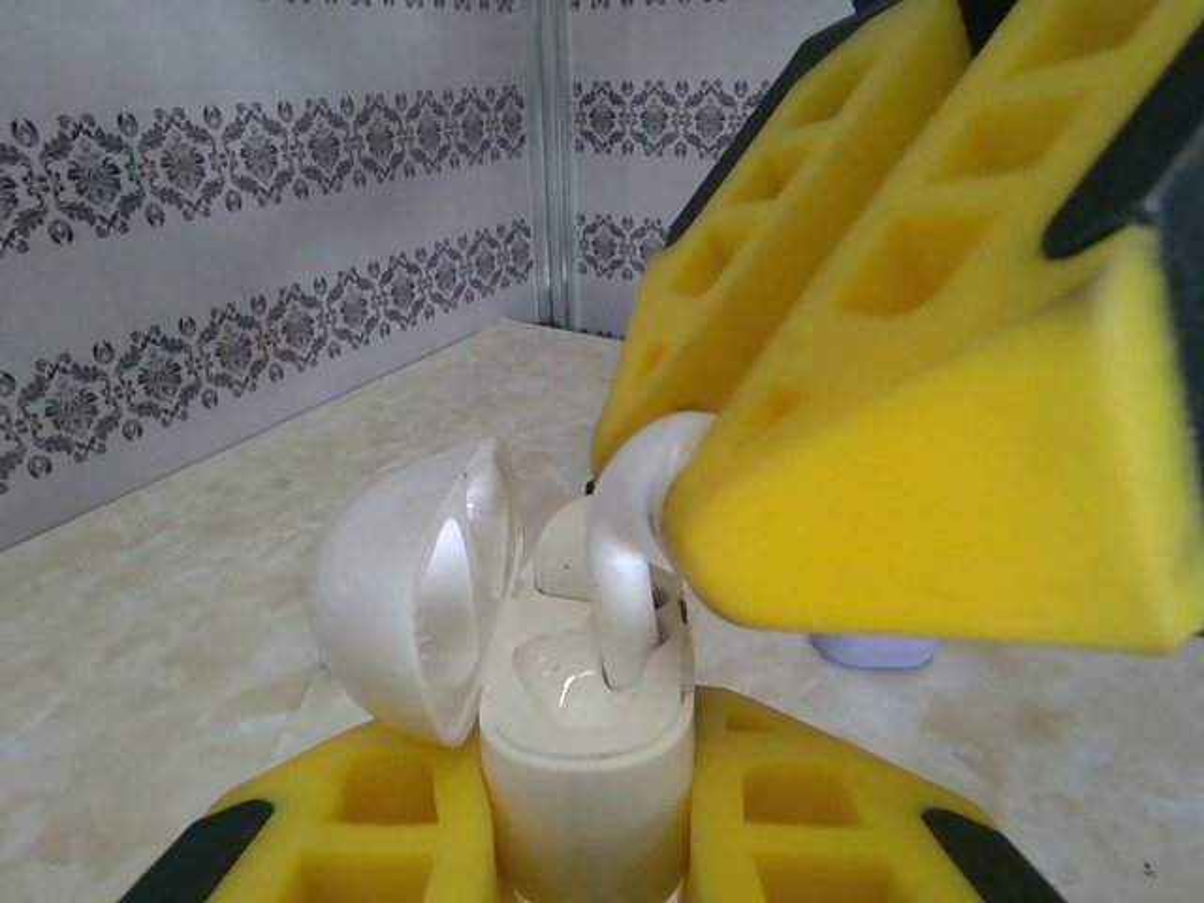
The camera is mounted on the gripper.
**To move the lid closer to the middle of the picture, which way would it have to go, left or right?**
right

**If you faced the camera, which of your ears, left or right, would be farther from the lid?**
left

